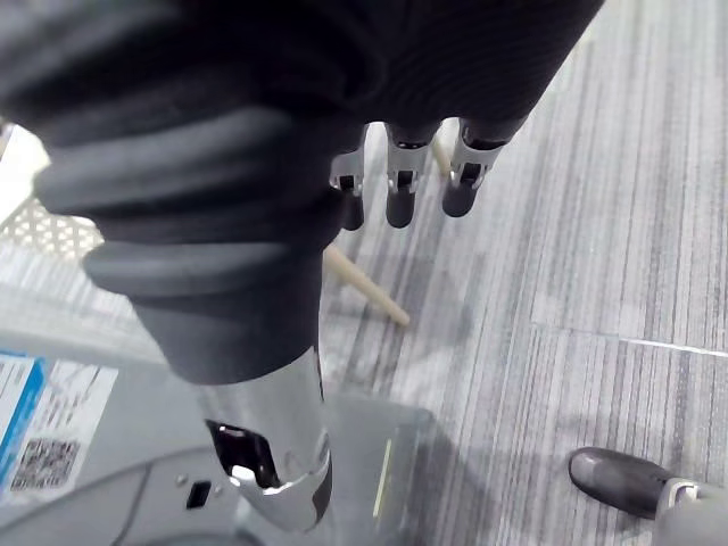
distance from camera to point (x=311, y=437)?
7.3 cm.
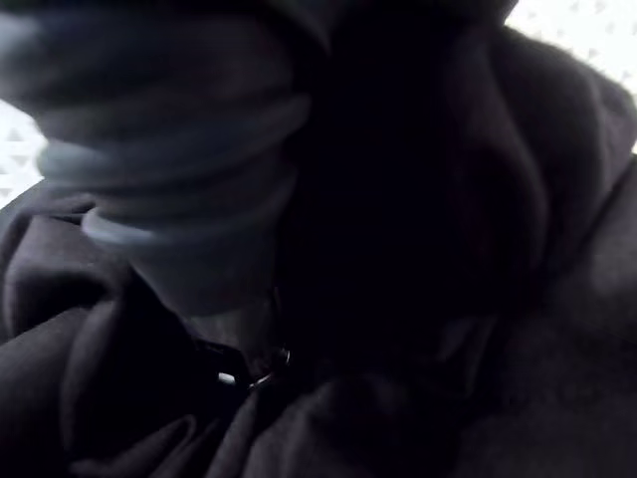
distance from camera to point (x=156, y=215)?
4.8 cm.
